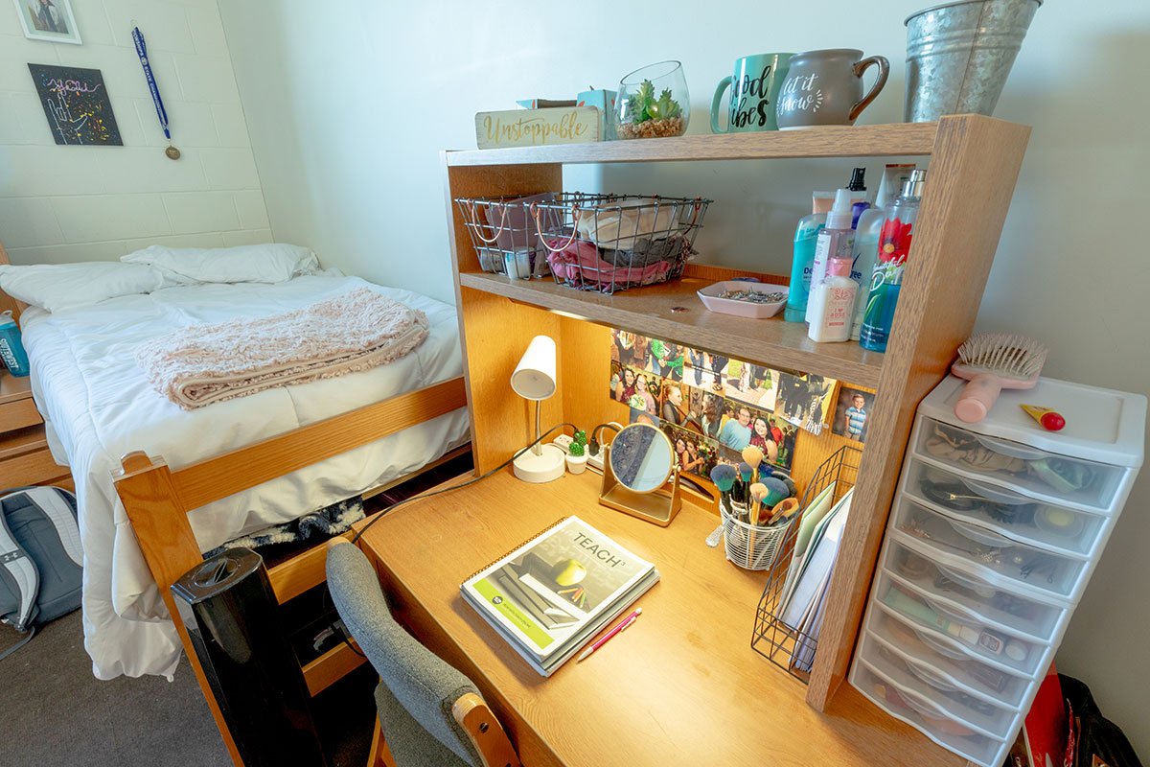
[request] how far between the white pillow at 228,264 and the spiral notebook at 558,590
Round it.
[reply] Approximately 71 inches.
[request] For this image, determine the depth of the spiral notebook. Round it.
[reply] It's roughly 32 inches from the lens.
